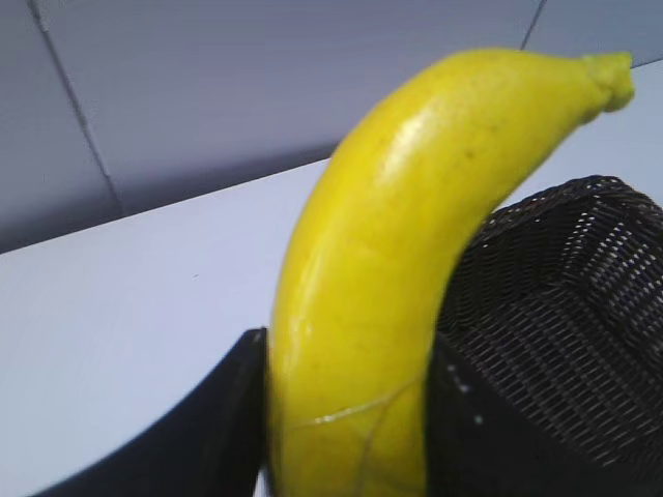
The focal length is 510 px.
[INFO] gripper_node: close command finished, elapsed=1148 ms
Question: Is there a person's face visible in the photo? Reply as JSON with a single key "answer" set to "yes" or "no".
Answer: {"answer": "no"}

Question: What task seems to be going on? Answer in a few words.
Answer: Moving a banana, perhaps to or from a basket.

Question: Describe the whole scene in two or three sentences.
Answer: A yellow banana, possibly a toy, is held upright in front of the camera between dark gripper fingers. Behind it is a plain white surface with a dark woven basket on the right. A greyish panelled wall or partition runs along the back.

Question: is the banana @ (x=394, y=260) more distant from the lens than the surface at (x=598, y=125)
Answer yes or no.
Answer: no

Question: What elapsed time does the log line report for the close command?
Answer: The log line reports an elapsed time of 1148 ms.

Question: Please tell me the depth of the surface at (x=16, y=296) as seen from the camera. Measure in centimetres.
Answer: That's 41.8 cm.

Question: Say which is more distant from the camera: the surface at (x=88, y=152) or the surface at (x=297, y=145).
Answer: The surface at (x=297, y=145), it's more distant.

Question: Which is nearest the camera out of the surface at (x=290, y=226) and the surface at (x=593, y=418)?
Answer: Looks like the surface at (x=593, y=418).

